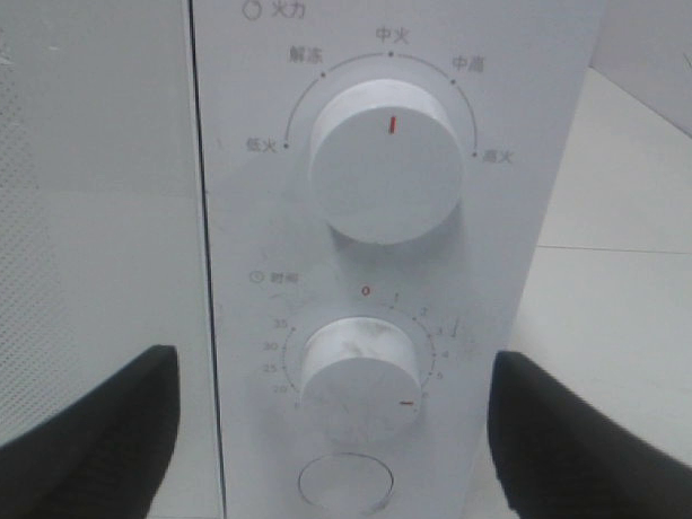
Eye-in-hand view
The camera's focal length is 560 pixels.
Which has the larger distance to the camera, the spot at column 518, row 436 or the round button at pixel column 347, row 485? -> The round button at pixel column 347, row 485
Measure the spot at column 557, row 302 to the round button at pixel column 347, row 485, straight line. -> 23.8 centimetres
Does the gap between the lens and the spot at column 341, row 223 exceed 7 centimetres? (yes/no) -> Yes
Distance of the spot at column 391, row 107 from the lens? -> 12.3 centimetres
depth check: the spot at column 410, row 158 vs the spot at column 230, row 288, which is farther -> The spot at column 230, row 288
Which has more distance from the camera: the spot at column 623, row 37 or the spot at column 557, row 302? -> The spot at column 623, row 37
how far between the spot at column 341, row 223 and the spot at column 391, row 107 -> 3.1 centimetres
